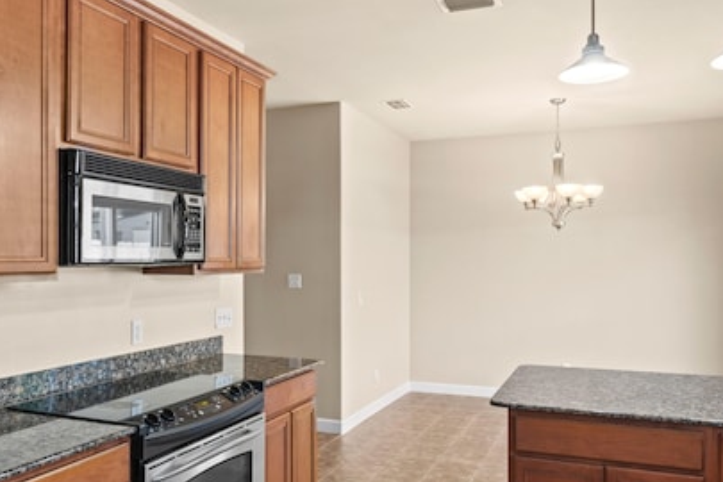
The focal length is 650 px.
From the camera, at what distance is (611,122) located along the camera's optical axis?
6.22 meters

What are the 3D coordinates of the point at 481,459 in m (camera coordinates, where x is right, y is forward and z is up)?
(0.87, 4.67, -1.60)

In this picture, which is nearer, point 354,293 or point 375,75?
point 375,75

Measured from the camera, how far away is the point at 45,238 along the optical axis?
7.53 feet

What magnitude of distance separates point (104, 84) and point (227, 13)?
3.88 feet

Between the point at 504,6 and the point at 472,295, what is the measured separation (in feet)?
12.8

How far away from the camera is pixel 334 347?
5357 mm

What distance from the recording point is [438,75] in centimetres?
467

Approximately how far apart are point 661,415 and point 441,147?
16.4 feet

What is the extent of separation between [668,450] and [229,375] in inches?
73.0

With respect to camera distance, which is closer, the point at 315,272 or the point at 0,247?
the point at 0,247

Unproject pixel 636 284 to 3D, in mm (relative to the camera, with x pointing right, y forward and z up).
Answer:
(2670, 6285, -429)

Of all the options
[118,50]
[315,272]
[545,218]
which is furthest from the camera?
[545,218]

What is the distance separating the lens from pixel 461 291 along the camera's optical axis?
271 inches

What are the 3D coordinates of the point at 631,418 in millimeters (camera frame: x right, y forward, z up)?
(969, 2309, -640)

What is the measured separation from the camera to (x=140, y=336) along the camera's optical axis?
314 cm

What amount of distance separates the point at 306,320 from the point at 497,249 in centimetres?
236

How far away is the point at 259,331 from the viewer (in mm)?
5629

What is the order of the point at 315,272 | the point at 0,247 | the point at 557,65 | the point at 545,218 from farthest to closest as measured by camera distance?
the point at 545,218 → the point at 315,272 → the point at 557,65 → the point at 0,247

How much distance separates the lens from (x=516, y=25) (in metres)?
3.67

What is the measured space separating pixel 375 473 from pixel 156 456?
247cm

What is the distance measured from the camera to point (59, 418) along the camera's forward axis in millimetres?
2231

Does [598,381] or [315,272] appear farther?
[315,272]
